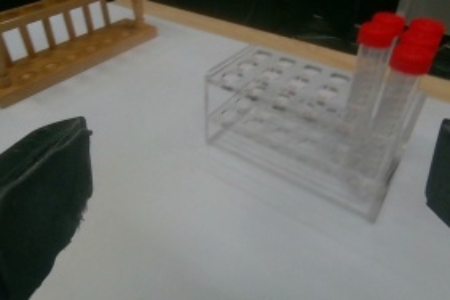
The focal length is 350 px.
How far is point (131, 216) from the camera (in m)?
0.255
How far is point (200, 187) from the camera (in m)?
0.278
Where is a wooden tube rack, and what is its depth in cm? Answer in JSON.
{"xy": [15, 78], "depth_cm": 39.0}
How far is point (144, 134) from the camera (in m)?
0.333
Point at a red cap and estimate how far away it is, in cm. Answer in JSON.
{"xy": [377, 35], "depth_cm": 21.6}
